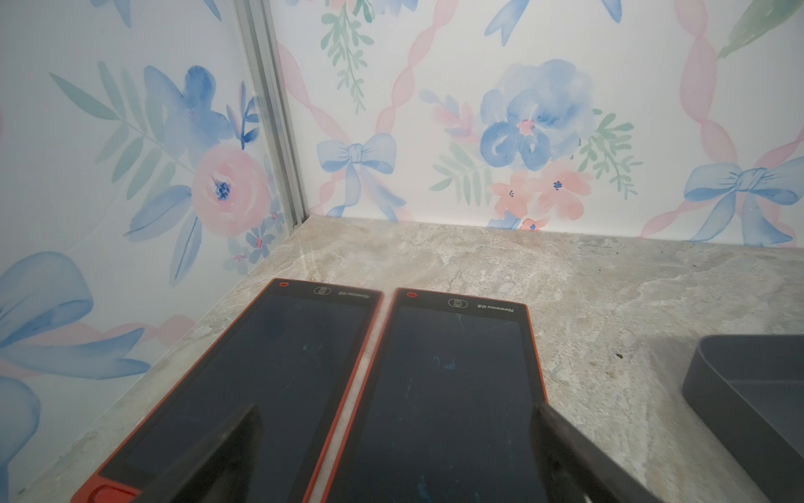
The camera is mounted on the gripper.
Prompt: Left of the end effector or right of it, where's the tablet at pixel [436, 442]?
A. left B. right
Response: B

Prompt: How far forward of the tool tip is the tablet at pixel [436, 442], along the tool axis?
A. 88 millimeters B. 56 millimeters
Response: B

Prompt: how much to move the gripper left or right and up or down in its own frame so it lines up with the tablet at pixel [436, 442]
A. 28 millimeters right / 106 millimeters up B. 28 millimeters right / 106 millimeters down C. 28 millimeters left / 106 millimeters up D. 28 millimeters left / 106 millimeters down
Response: B

